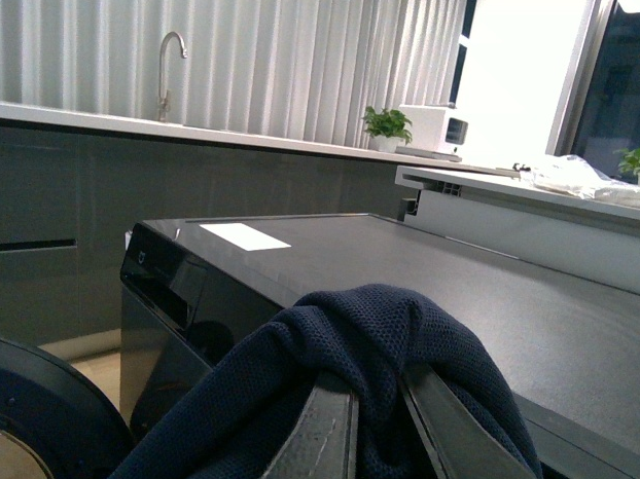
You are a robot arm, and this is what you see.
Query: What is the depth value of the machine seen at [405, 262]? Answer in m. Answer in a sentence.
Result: That's 0.583 metres.
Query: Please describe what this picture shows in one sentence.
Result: The picture shows a kitchen-like interior with a dark navy knitted fabric in the foreground, a large grey surface behind it, and a long counter bearing a curved metal faucet, a potted plant and a white appliance.
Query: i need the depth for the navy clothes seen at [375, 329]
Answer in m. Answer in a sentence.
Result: It's about 0.081 metres away.
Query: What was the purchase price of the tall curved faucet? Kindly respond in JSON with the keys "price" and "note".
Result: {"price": null, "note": "The purchase price cannot be determined from the photo."}
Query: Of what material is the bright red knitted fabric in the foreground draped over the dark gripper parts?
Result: The fabric is navy, not red; its fibre is unclear.
